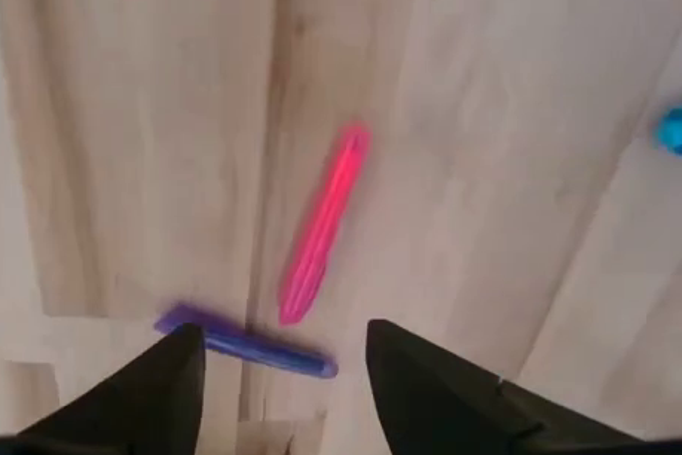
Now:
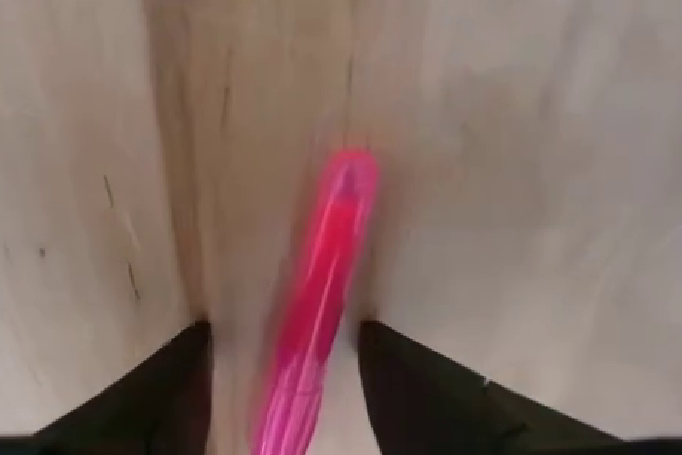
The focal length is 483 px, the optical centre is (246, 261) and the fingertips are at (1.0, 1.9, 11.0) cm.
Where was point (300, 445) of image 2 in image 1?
[310, 296]
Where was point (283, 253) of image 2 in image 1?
[318, 174]
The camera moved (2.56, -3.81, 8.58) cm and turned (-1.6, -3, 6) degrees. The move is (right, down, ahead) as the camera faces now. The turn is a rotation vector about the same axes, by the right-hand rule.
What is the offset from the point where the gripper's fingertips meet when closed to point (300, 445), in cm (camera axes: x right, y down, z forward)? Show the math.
Match in image 1: (310, 296)
Lens distortion: small
Without the rotation = (310, 296) rotated by (1.6, 3, -6) degrees = (338, 274)
Shift in y = 274 − 445 = -171 px
Pixels from centre = 274 − 261 = 13 px
Depth = (focal length × move down − pixels from centre × move ahead) ÷ shift = (483 × (-3.81) − 13 × 8.58) ÷ (-171) = (-1840.23 − 111.54) ÷ (-171) = -1951.77 ÷ (-171) = 11.4 cm
Right of the camera = (x − centre x) × depth ÷ focal length = (300 − 246) × 11.4 ÷ 483 = 1.3 cm
Down from the camera = (y − centre y) × depth ÷ focal length = (445 − 261) × 11.4 ÷ 483 = 4.3 cm
From the fingertips = (right, down, depth) − fingertips = (1.3, 4.3, 11.4) − (1.0, 1.9, 11.0) = (0.3, 2.4, 0.4) cm
Between the fingers? no
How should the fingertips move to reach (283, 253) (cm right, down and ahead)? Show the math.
Match in image 1: (318, 174)
Lens distortion: small
Without the rotation = (318, 174) rotated by (1.6, 3, -6) degrees = (334, 151)
Shift in y = 151 − 253 = -102 px
Pixels from centre = 151 − 261 = -110 px
Depth = (focal length × move down − pixels from centre × move ahead) ÷ shift = (483 × (-3.81) − (-110) × 8.58) ÷ (-102) = (-1840.23 − (-943.8)) ÷ (-102) = -896.43 ÷ (-102) = 8.8 cm
Right of the camera = (x − centre x) × depth ÷ focal length = (283 − 246) × 8.8 ÷ 483 = 0.7 cm
Down from the camera = (y − centre y) × depth ÷ focal length = (253 − 261) × 8.8 ÷ 483 = -0.1 cm
From the fingertips = (right, down, depth) − fingertips = (0.7, -0.1, 8.8) − (1.0, 1.9, 11.0) = (-0.3, -2.0, -2.2) cm
Between the fingers? no
